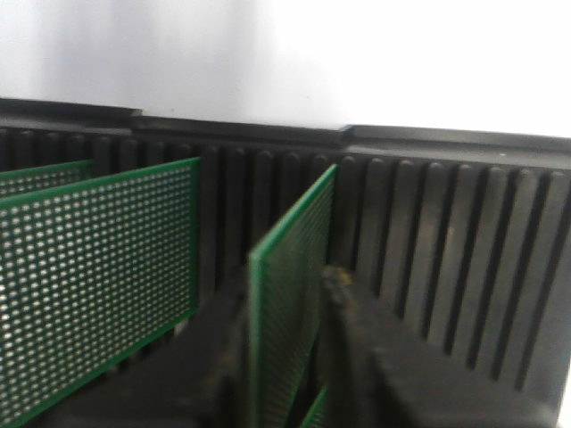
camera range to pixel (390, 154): 5.7 inches
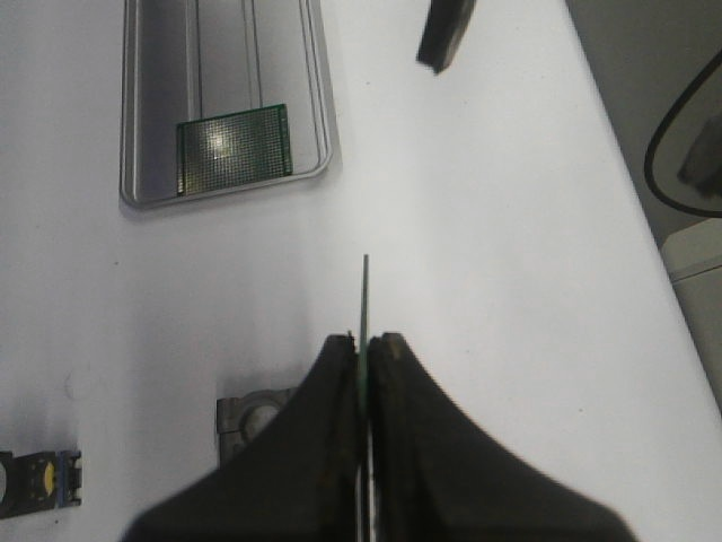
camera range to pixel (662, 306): 12.4 inches
